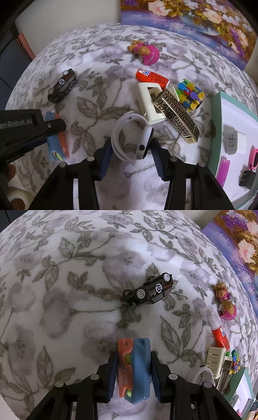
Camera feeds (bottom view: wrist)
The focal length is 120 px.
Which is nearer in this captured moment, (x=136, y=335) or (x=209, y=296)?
(x=136, y=335)

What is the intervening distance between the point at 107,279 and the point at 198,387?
15.5 centimetres

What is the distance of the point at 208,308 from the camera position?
0.183m

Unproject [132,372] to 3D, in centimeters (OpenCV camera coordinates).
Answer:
(0.3, 5.3, 9.8)

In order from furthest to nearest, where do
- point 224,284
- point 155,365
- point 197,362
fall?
point 224,284
point 197,362
point 155,365

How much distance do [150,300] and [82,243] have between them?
0.144 meters

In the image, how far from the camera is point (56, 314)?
0.412ft

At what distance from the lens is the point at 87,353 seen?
12.4cm

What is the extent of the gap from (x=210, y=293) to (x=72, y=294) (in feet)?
0.797

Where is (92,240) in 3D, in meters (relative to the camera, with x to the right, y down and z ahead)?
(-0.060, -0.124, 0.159)

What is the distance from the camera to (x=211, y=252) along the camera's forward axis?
0.240m

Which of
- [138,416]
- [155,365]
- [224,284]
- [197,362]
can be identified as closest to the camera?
[155,365]

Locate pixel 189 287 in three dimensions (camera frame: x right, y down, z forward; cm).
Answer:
(10.4, -4.9, 18.1)

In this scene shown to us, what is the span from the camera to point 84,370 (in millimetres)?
118

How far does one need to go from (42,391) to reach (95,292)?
0.150 meters

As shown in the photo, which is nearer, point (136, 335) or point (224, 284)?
point (136, 335)

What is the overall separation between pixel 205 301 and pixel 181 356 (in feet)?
0.374

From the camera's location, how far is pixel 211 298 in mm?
191

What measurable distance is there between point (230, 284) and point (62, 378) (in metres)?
0.409

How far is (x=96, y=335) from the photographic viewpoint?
0.131m

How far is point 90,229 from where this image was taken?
16.9cm

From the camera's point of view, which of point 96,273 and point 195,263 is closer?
point 96,273

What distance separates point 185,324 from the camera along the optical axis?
0.531ft
